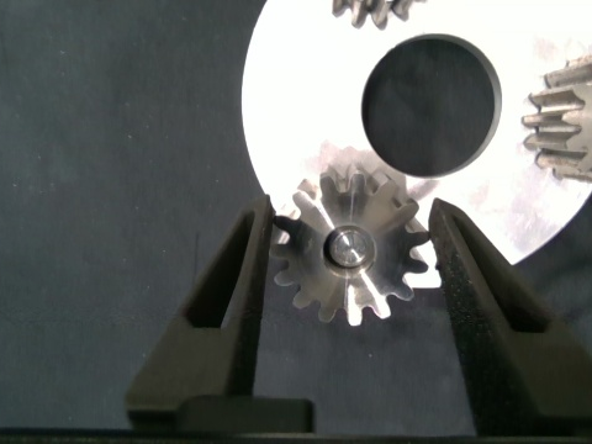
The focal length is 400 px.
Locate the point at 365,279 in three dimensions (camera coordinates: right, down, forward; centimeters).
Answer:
(2.0, 1.6, 11.3)

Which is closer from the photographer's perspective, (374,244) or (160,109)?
(374,244)

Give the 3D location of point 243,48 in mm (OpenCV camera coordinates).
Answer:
(-19, -65, 150)

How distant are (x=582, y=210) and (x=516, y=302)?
0.10 meters

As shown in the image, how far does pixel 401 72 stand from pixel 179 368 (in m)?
0.13

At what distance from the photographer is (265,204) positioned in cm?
11.4

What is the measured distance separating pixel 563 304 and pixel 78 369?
21.4 centimetres

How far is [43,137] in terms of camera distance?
0.16 m

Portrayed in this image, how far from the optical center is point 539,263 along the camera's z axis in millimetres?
159

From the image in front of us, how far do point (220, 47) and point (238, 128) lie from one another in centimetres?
3.0

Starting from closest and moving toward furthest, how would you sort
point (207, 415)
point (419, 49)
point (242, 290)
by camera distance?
point (207, 415) < point (242, 290) < point (419, 49)

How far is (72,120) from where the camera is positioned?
0.527 ft

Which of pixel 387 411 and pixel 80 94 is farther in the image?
pixel 387 411

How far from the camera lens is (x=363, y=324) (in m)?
0.17

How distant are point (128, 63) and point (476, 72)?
0.13 m

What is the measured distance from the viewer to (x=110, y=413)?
188 mm

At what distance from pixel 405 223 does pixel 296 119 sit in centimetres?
6.3

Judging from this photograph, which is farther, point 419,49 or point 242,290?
point 419,49

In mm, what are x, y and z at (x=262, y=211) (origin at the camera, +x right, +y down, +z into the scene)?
(-9, -3, 111)

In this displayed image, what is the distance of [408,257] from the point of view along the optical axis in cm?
11.1

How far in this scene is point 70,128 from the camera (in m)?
0.16

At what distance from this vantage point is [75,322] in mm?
179

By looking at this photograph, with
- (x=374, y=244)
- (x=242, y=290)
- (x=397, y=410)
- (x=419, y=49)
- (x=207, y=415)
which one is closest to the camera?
(x=207, y=415)
